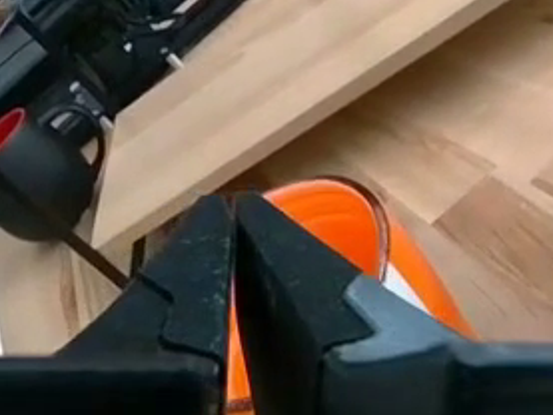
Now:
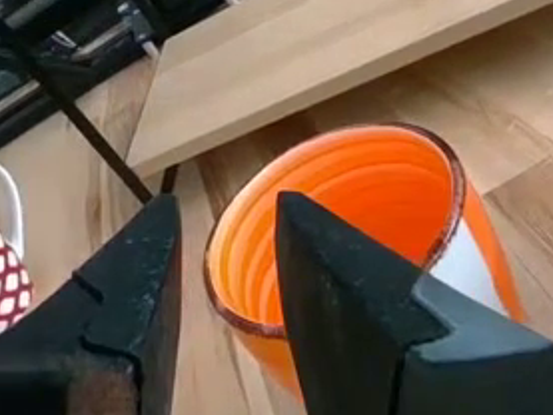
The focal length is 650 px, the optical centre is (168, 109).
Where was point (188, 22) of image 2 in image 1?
[137, 94]
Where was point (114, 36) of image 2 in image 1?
[69, 116]
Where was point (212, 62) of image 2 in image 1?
[162, 131]
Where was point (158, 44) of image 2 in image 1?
[111, 119]
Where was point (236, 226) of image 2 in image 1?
hidden
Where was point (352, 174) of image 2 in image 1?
hidden
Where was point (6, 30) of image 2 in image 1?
out of view
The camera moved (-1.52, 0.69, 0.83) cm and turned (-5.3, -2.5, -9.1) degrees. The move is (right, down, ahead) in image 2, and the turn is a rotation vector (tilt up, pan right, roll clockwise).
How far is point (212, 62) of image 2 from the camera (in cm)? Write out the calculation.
Match in image 1: (162, 131)
Lens distortion: small
Without the rotation = (162, 131) rotated by (5.3, 2.5, 9.1) degrees = (192, 72)
Shift in x = 192 - 212 = -20 px
Pixels from centre = 192 - 168 = 24 px
Depth = (focal length × move right - pixels from centre × move ahead) / shift = (650 × (-1.52) - 24 × 0.83) / (-20) = (-988 - 19.92) / (-20) = -1007.92 / (-20) = 50.4 cm
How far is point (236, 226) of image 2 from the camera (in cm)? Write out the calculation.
Match in image 1: hidden, so can't triangulate
Depth by eye ≈ 23.0 cm
